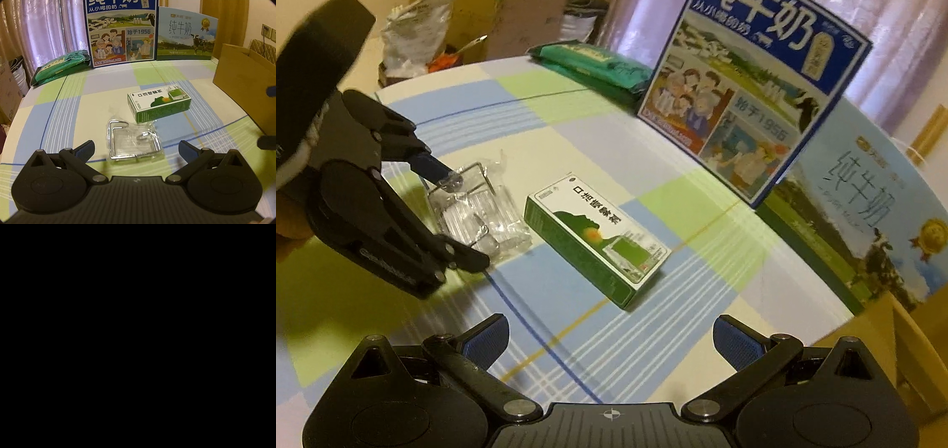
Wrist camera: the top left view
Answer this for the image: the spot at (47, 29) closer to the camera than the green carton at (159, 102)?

no

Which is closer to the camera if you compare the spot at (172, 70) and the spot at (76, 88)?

the spot at (76, 88)

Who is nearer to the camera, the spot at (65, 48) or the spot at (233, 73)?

the spot at (233, 73)

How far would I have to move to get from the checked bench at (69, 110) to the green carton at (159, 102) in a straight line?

7.5 inches

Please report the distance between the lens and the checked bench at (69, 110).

10.0 inches

